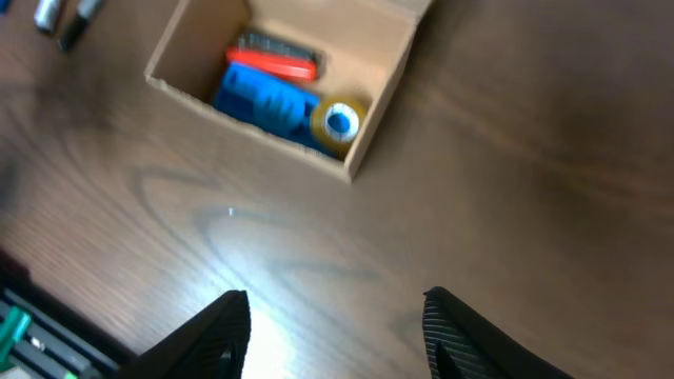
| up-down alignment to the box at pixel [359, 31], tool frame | up by 2.9 in |
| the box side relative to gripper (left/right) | right |
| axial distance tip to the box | 11.0 in |
